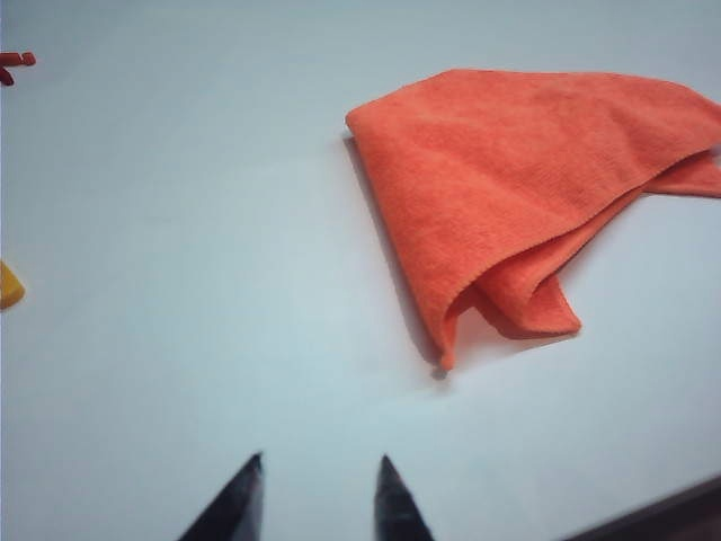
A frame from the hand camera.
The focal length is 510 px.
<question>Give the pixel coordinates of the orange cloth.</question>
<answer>(528, 192)</answer>
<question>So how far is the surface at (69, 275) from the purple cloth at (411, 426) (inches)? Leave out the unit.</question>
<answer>Not in frame</answer>
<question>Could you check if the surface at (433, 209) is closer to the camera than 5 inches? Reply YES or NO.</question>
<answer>NO</answer>
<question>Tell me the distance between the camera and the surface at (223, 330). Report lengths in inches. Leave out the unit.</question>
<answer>8.4</answer>
